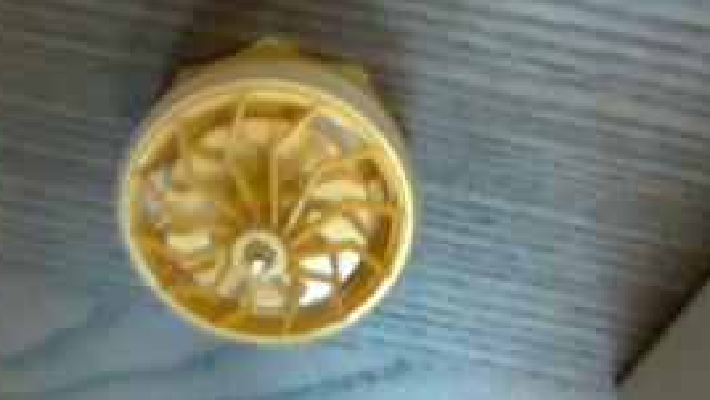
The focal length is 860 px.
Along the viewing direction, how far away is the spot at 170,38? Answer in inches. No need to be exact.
It's roughly 6 inches from the lens.
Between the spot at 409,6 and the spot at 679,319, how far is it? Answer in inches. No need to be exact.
Straight line: 3 inches.
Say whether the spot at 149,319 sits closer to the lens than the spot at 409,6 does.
No.
